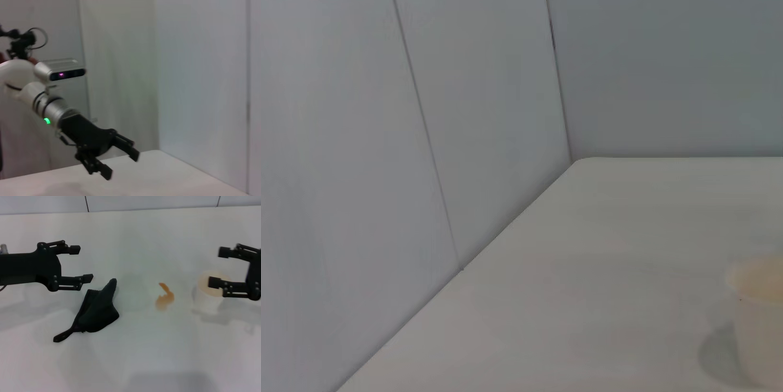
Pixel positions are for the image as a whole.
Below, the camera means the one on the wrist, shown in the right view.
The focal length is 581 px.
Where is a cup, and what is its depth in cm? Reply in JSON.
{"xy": [776, 316], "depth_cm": 39.8}
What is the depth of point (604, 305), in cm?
56.9
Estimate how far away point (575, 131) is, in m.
0.996
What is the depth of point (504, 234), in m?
0.750
